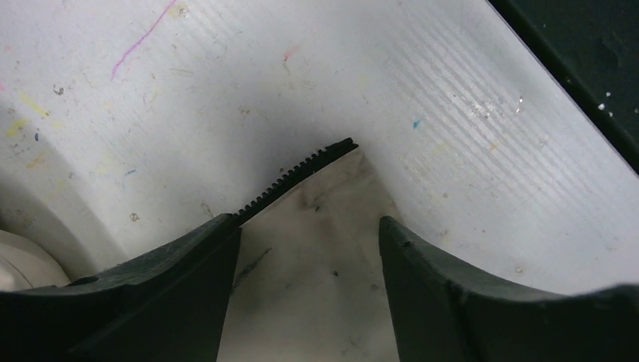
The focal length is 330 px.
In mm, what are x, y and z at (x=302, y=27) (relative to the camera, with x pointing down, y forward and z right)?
(-70, 144, -7)

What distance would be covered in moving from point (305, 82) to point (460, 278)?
0.106m

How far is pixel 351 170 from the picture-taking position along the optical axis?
0.489 ft

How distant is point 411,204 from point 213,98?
0.107 metres

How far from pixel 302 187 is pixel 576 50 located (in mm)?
124

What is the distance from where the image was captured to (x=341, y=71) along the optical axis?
14.4cm

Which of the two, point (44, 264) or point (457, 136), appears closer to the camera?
point (457, 136)

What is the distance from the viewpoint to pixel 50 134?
7.00 inches

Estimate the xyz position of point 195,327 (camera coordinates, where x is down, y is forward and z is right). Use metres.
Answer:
(0.044, 0.099, -0.037)

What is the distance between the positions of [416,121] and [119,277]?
122mm

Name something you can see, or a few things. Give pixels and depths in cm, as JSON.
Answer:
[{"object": "jacket", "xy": [316, 256], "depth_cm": 15.8}]

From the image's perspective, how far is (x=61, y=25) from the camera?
16.5 cm

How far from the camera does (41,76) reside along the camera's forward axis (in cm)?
17.3

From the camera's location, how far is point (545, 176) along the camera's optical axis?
13.7 cm

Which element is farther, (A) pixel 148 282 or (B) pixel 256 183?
(B) pixel 256 183

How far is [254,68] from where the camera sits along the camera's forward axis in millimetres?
151

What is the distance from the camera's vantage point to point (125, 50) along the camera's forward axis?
0.161 metres

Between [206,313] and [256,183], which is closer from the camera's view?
[206,313]
